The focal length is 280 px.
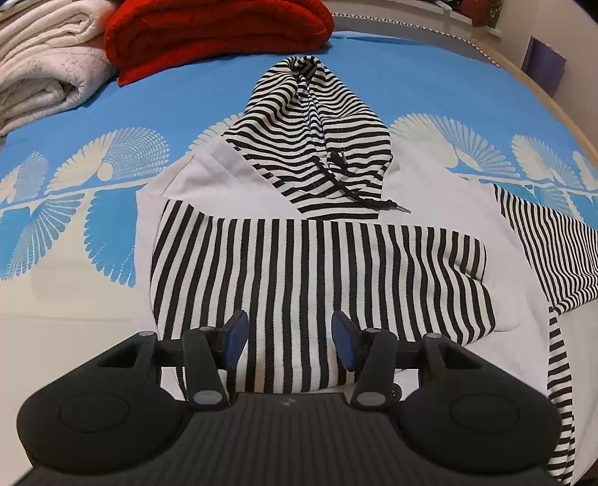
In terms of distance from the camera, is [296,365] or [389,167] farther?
[389,167]

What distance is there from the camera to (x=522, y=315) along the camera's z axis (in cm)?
25.8

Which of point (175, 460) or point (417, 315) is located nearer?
point (175, 460)

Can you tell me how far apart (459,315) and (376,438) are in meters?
0.261

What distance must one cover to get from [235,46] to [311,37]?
0.193m

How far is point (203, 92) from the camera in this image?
0.495 metres

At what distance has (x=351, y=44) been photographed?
656 millimetres

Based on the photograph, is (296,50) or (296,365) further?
(296,50)

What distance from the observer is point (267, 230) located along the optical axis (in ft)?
0.995

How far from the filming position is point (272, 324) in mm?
253

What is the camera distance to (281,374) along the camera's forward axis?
8.89 inches

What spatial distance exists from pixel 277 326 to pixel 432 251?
0.189 meters

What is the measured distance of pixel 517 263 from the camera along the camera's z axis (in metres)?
0.287

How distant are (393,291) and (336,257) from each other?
0.227 ft

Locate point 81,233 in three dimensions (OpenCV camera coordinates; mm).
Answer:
(-311, -24, 326)

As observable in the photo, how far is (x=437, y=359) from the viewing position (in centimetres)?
7.3

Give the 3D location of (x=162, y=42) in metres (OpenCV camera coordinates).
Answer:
(-0.320, -0.511, 0.489)

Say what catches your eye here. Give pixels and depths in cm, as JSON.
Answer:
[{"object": "blue bedspread", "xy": [111, 111], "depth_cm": 48.1}, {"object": "red blanket", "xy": [216, 33], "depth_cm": 50.5}, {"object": "striped hoodie", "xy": [318, 261], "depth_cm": 28.1}]
